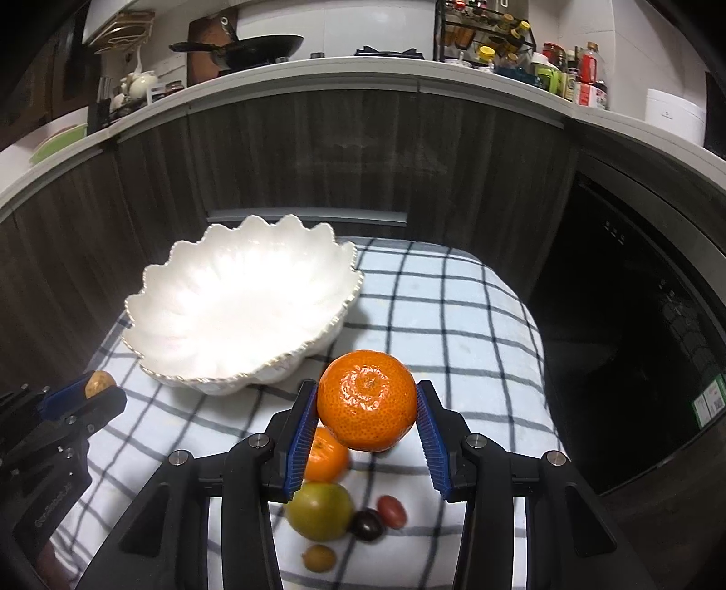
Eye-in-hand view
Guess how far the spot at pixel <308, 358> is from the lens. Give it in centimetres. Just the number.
28.5
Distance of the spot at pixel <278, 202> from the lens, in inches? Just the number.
26.3
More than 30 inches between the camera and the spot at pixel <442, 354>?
No.
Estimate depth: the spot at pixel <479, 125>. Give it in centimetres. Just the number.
47.9
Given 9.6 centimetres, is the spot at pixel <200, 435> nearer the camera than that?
No.
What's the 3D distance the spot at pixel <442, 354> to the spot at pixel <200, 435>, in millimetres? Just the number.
258
